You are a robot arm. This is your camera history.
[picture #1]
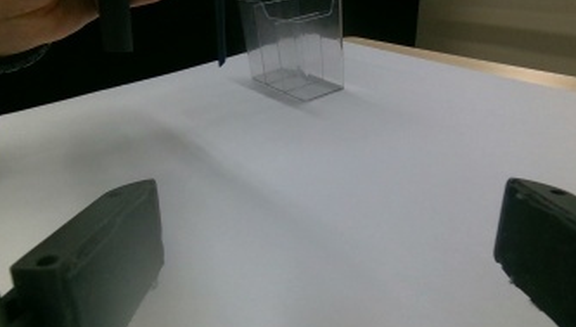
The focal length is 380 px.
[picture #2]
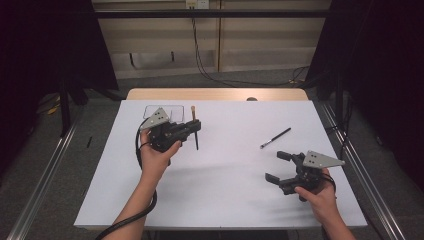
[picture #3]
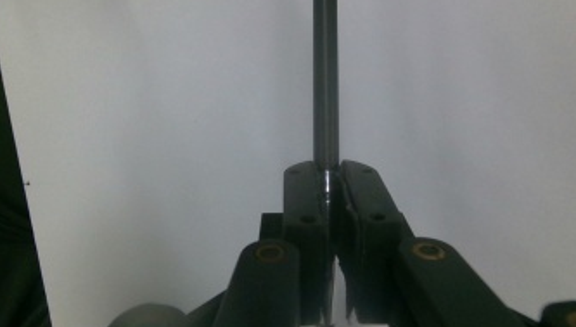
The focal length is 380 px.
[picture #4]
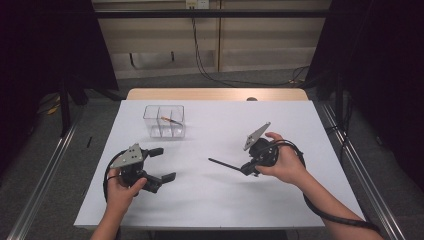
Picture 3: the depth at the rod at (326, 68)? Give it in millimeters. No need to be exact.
91 millimetres.
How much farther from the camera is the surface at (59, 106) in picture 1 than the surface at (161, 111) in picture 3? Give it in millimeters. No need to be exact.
314 millimetres.
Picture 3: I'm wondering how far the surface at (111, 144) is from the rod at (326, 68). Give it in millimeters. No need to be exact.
138 millimetres.
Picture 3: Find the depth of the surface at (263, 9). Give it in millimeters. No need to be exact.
193 millimetres.
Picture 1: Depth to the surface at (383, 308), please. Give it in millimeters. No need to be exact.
178 millimetres.
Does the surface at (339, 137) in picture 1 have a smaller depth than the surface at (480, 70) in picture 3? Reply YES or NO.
NO.
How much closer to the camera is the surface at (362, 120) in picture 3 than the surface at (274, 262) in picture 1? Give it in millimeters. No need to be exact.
40 millimetres.
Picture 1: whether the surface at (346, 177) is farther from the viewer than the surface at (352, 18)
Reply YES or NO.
NO.
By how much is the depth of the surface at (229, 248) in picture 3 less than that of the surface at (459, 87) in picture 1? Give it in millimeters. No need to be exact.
222 millimetres.
